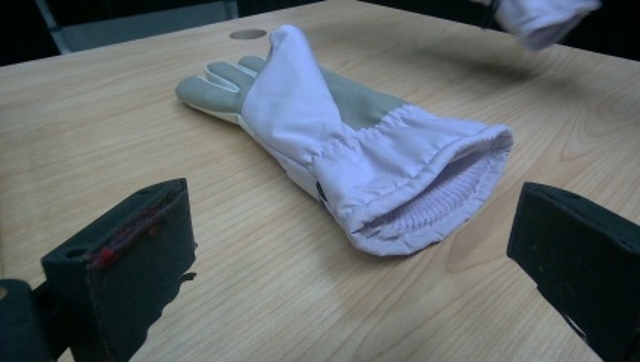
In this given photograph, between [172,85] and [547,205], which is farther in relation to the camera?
[172,85]

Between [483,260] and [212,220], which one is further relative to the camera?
[212,220]

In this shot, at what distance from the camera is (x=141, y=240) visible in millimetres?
67

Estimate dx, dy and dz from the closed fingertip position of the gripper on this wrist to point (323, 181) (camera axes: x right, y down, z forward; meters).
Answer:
(-0.008, -0.007, 0.044)

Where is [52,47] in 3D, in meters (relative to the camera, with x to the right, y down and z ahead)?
(-0.723, -0.361, 0.877)

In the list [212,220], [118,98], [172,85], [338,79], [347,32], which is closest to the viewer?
[212,220]

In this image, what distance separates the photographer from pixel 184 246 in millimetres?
83

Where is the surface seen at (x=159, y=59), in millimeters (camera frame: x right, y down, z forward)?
(-183, -139, 371)

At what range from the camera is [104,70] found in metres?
0.349

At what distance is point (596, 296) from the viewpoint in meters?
0.064

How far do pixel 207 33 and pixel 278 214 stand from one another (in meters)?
0.371

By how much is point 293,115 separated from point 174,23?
3.517ft

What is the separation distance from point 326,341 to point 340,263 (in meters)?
0.037

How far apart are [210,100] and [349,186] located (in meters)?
0.147

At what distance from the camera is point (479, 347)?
122mm

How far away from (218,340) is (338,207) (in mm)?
71

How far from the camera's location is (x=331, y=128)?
0.177 meters

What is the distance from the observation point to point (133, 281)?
6.5 centimetres

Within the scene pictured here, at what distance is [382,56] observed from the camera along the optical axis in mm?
363

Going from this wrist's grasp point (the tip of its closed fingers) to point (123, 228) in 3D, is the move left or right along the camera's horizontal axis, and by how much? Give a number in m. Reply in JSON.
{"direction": "left", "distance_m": 0.048}

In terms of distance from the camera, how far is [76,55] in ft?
1.293

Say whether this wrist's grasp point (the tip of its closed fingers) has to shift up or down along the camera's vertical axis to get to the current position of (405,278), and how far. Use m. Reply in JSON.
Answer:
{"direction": "down", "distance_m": 0.036}

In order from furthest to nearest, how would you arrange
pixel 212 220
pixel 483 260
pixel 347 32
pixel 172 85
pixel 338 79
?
pixel 347 32, pixel 172 85, pixel 338 79, pixel 212 220, pixel 483 260

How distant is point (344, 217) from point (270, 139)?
74 mm

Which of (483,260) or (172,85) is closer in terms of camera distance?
(483,260)

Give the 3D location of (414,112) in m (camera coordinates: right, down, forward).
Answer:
(0.054, -0.040, 0.189)

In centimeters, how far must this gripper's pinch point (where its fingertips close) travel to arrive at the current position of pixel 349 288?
4.9
